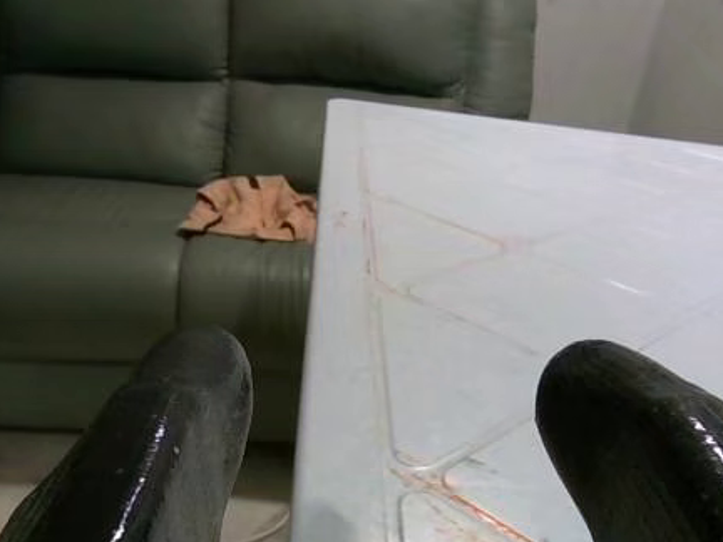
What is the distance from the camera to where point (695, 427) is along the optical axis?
0.238 ft

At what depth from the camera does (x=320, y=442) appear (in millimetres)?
252

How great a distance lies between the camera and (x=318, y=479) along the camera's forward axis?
0.768 feet

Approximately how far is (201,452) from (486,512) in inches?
7.02

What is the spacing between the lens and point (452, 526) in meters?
0.223

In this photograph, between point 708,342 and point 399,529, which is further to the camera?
point 708,342

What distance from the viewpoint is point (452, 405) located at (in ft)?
0.940

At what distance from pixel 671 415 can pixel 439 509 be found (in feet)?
0.551

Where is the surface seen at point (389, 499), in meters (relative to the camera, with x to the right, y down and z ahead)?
(0.009, 0.079, 0.230)

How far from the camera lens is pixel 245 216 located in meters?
1.162

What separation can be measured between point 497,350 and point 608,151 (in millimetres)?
554

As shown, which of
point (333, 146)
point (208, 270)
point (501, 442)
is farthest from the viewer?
point (208, 270)

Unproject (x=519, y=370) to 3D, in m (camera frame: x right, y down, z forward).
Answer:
(0.074, 0.047, 0.319)

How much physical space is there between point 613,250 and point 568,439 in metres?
0.410

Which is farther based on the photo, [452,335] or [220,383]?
[452,335]

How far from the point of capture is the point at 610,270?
1.458 ft

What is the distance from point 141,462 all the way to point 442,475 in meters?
0.196

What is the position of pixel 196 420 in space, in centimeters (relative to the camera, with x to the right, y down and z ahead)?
(-1.8, 1.6, 7.3)

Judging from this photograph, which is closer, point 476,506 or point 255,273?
point 476,506

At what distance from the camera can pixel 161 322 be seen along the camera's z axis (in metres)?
1.050

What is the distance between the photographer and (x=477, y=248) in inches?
17.75

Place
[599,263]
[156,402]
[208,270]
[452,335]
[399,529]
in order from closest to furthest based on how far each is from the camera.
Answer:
1. [156,402]
2. [399,529]
3. [452,335]
4. [599,263]
5. [208,270]

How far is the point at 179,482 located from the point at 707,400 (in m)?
0.059
